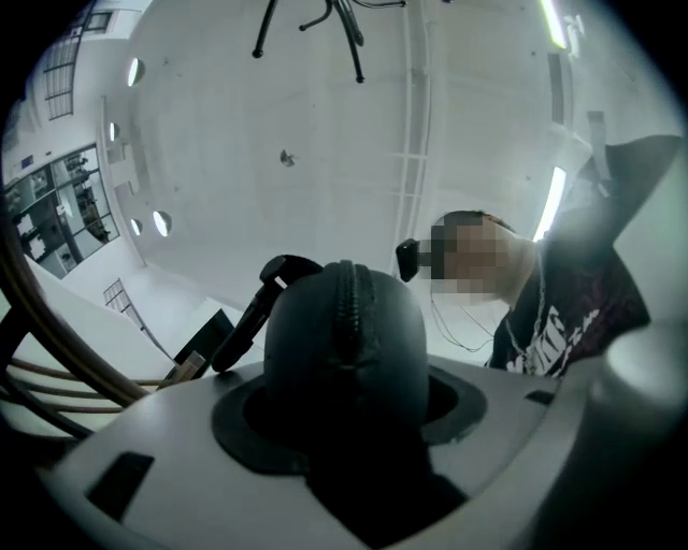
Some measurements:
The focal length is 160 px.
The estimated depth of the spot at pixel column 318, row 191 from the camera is 231.1 cm.
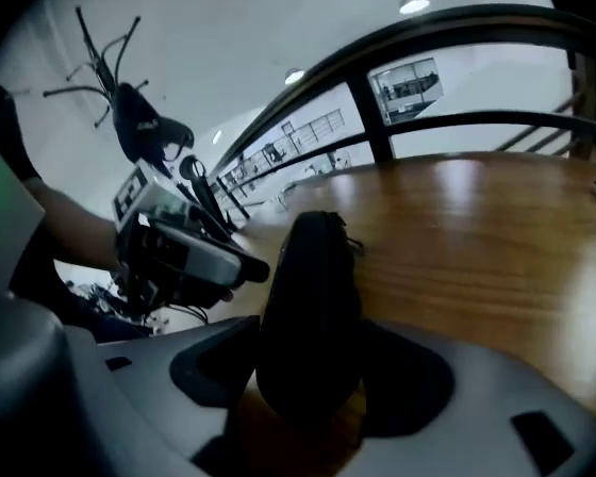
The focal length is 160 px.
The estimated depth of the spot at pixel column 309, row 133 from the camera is 585.3 cm.
